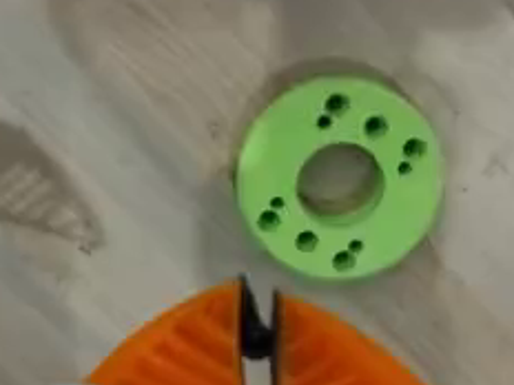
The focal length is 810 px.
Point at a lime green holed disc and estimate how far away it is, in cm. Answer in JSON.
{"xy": [337, 109], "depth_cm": 34.1}
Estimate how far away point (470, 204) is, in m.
0.369
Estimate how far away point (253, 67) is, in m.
0.348
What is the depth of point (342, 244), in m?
0.357
